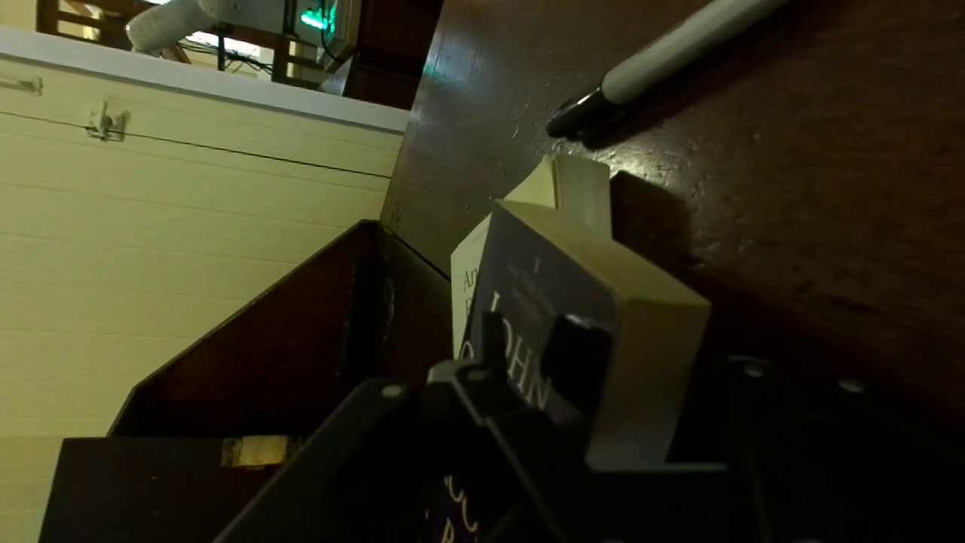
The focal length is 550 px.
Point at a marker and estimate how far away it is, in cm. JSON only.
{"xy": [709, 23], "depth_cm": 18.9}
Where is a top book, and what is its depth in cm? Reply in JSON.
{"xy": [568, 183], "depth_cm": 23.4}
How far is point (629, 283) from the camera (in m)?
0.130
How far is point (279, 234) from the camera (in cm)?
106.4
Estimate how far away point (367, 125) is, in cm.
104.3
